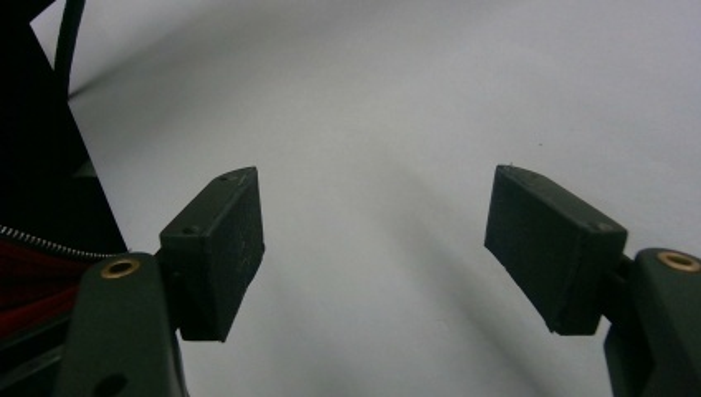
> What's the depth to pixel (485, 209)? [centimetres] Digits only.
15.2
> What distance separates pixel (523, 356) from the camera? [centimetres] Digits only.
12.4
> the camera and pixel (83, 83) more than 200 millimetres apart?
yes
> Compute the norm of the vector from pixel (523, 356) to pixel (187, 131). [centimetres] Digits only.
22.8
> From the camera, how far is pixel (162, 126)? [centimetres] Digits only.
25.2
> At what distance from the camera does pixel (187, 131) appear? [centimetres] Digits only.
24.0
